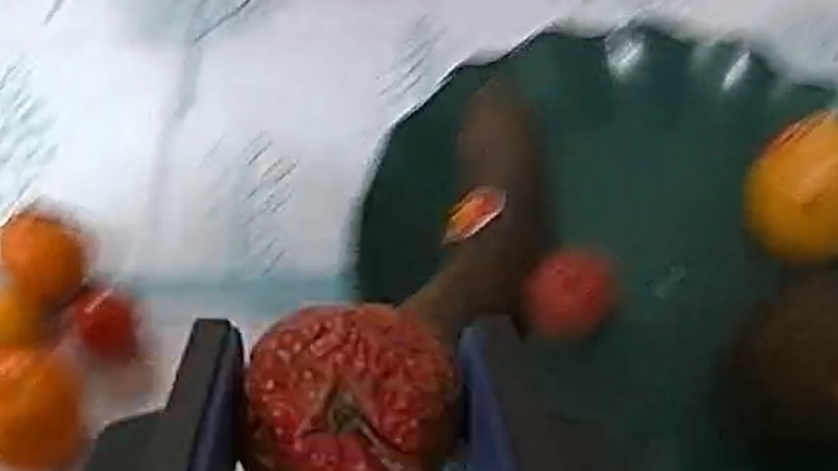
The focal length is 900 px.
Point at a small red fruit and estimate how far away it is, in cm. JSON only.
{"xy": [564, 290], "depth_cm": 29.6}
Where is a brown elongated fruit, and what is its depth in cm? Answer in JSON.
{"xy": [495, 214], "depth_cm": 31.1}
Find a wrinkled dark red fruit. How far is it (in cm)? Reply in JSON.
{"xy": [349, 408], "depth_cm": 10.4}
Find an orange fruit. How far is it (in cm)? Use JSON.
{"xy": [807, 186], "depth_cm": 29.7}
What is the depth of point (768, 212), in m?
0.312
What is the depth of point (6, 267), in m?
0.321
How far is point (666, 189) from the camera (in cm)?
35.1
